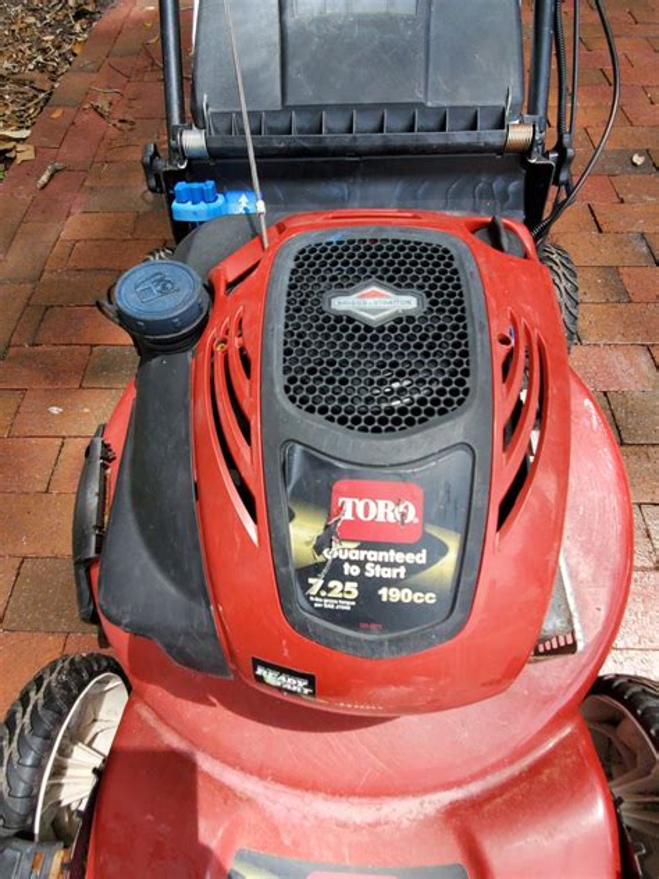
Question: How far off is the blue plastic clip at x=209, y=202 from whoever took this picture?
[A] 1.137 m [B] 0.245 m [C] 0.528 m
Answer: [A] 1.137 m

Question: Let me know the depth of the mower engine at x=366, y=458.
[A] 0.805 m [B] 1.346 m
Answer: [A] 0.805 m

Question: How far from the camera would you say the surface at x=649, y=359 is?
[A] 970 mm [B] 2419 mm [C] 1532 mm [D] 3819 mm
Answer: [C] 1532 mm

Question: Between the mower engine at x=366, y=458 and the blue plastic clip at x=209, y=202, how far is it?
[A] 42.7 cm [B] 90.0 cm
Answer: [A] 42.7 cm

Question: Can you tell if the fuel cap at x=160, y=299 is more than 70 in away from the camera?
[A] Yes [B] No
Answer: [B] No

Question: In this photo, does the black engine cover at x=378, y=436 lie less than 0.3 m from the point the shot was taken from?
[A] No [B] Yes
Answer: [A] No

